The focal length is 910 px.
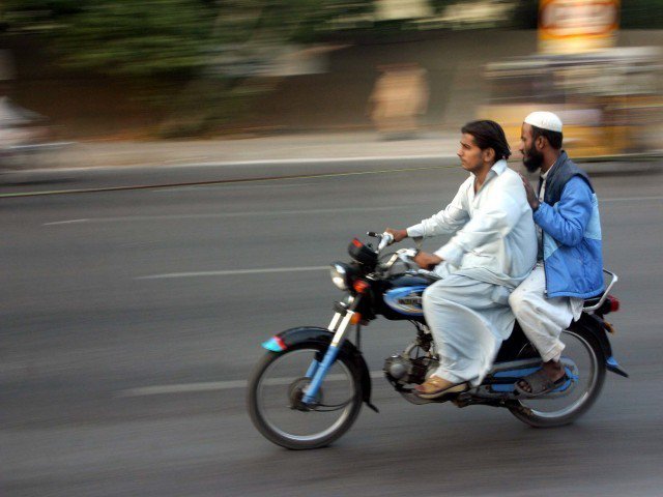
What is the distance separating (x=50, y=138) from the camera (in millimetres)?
15508

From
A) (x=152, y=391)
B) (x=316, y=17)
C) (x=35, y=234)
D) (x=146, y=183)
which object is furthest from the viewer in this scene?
(x=316, y=17)

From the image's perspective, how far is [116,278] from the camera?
8062mm

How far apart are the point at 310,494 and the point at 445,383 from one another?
90cm

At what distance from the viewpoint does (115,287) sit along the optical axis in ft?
25.5

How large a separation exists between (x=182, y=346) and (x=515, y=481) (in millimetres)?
2755

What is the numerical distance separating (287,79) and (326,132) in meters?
1.77

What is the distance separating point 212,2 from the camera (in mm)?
19781

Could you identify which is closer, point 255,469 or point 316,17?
point 255,469

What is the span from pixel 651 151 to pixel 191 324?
971cm

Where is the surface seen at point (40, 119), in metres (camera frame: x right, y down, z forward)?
(-4.74, -2.10, 14.77)

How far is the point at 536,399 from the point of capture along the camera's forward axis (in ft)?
15.5

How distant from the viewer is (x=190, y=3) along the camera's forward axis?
19.1m

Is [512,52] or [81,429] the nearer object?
[81,429]

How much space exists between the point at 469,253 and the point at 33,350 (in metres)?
3.26

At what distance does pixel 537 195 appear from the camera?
15.5 feet

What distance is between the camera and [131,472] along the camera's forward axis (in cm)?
434

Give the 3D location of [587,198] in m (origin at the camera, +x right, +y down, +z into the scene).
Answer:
(1.26, -0.25, 4.45)

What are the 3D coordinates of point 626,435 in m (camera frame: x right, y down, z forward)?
(1.55, 0.99, 4.78)

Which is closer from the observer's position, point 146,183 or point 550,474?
point 550,474

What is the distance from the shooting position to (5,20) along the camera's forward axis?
1942 cm

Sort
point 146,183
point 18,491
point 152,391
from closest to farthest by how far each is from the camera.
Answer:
point 18,491, point 152,391, point 146,183

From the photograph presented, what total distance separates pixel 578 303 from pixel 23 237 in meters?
6.90
